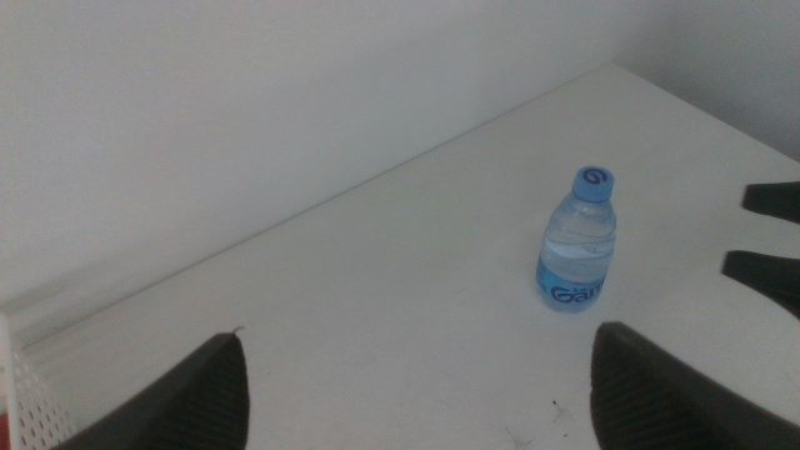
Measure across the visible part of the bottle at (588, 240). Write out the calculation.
Real span: about 6.0 cm
Edges: (545, 230), (613, 247)
Apparent span = sqrt((613 - 545)^2 + (247 - 230)^2) = 70 px
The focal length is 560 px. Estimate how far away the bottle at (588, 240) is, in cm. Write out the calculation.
Distance from the camera = focal length * real span / apparent span = 560 * 6.0 / 70 = 48.0 cm
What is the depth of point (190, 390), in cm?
9.1
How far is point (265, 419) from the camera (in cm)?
52.0
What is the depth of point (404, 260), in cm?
63.7
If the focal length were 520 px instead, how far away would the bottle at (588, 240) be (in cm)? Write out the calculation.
Distance from the camera = focal length * real span / apparent span = 520 * 6.0 / 70 = 44.6 cm
